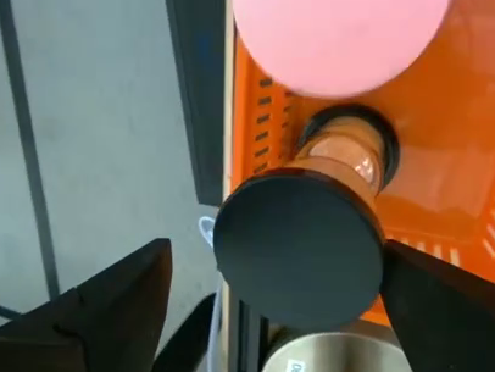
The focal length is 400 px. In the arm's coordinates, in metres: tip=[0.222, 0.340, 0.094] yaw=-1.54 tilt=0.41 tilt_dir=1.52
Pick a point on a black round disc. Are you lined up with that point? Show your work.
Black round disc: at (296, 227)
Where the gripper would land: (272, 252)
Error right in the picture ≈ 0.010 m
Error up in the picture ≈ 0.016 m
Picture right, in the arm's axes = (cos(yaw), sin(yaw)) = (cos(-1.54), sin(-1.54)) = (0.031, -1.000)
Picture up, in the arm's axes = (-sin(yaw), cos(yaw)) = (1.000, 0.031)
Move = error right × picture right + error up × picture up = 0.010 × (0.031, -1.000) + 0.016 × (1.000, 0.031) = (0.016, -0.010) m
New position = tip + move = (0.222, 0.340) + (0.016, -0.010) = (0.238, 0.330) m
Length of the move = √(0.016² + (-0.010)²) = 0.019 m
Lined up (within 0.02 m)? 0.019 < 0.02, so yes
